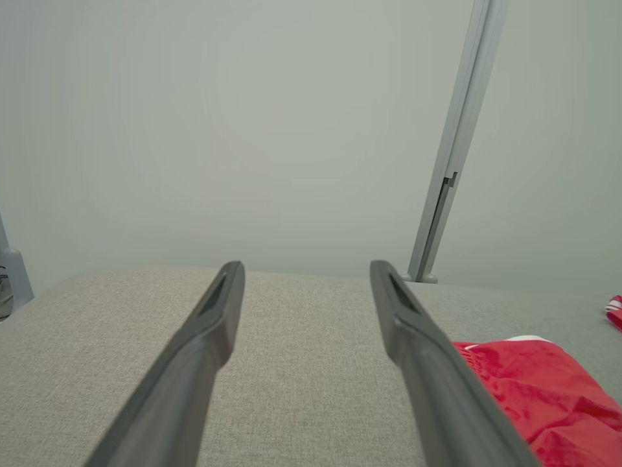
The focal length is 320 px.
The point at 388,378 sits 291 millimeters from the camera.
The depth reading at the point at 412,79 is 651 millimeters.
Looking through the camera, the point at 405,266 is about 797 millimeters away.
